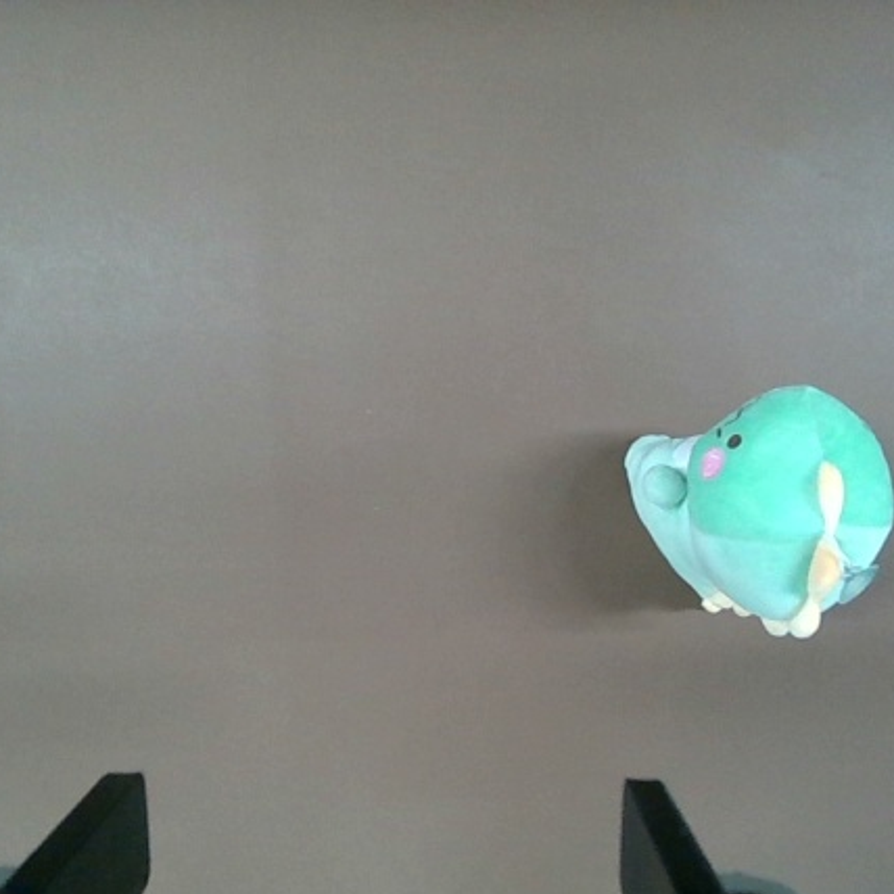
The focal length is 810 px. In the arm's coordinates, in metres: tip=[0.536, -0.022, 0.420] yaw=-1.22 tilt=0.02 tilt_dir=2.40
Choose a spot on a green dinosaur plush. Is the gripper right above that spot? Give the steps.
Green dinosaur plush: pixel (767, 510)
Spot straight below the gripper: (436, 513)
Gap right in the picture ≈ 0.171 m
Gap up in the picture ≈ 0.024 m
Picture right, in the arm's axes = (cos(yaw), sin(yaw)) = (cos(-1.22), sin(-1.22)) = (0.344, -0.939)
Picture up, in the arm's axes = (-sin(yaw), cos(yaw)) = (0.939, 0.344)
Move = gap right × picture right + gap up × picture up = 0.171 × (0.344, -0.939) + 0.024 × (0.939, 0.344) = (0.081, -0.152) m
New position = tip + move = (0.536, -0.022) + (0.081, -0.152) = (0.617, -0.174) m
Length of the move = √(0.081² + (-0.152)²) = 0.172 m
Lined up (within 0.02 m)? 0.172 ≥ 0.02, so no
